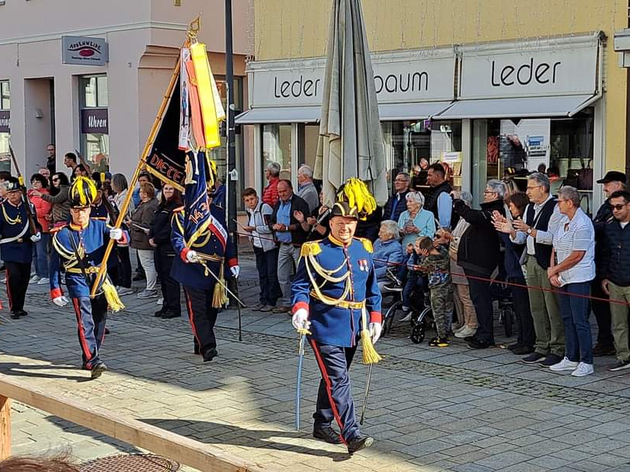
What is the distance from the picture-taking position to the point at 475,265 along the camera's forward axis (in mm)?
11625

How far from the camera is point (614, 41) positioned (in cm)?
1278

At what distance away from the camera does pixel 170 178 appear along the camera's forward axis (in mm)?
11719

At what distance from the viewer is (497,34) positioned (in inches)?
576

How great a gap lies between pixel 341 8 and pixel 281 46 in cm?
565

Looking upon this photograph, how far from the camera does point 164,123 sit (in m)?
11.7

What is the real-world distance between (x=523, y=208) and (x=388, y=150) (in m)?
5.63

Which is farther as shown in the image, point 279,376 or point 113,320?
point 113,320

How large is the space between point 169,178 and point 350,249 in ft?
12.8

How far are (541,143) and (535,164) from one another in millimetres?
299

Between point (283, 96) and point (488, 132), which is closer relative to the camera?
point (488, 132)

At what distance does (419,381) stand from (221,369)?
2.08m

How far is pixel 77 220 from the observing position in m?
11.1

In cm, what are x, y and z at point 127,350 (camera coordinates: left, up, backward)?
(211, -129, -1223)

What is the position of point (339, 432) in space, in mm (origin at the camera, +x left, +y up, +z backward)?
(-182, -1485, -8225)

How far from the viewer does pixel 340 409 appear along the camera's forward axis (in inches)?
308

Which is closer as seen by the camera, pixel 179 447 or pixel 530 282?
pixel 179 447

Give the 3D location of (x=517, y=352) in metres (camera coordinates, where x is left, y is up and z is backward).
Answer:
(-2.10, -1.21, -11.25)

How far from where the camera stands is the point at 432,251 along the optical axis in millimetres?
11777

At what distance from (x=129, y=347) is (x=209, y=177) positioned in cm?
223

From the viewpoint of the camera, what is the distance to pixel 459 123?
50.1 ft

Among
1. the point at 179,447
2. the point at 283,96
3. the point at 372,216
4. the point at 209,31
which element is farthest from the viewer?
the point at 209,31

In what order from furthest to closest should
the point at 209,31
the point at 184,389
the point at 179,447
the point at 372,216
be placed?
the point at 209,31 → the point at 372,216 → the point at 184,389 → the point at 179,447
